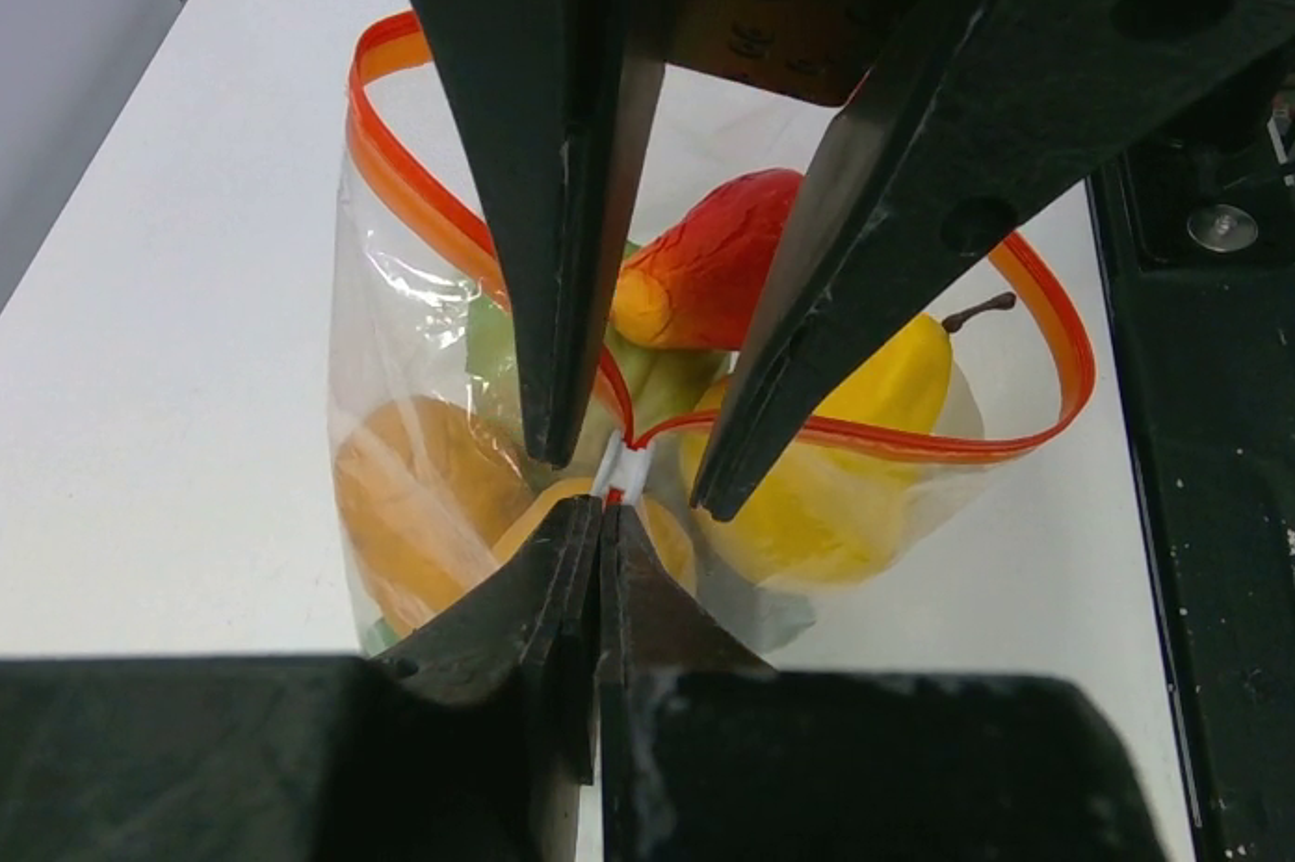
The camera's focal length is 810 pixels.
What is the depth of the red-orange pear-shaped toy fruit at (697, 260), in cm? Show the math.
Physical span ≈ 4.9 cm
Edges: (666, 348), (726, 183)
Apparent span = √((726 − 666)² + (348 − 183)²) = 176 px
Depth = focal length × physical span / apparent span = 810 × 4.9 / 176 = 22.6 cm
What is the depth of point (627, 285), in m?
0.23
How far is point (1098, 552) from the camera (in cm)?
34.2
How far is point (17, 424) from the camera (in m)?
0.50
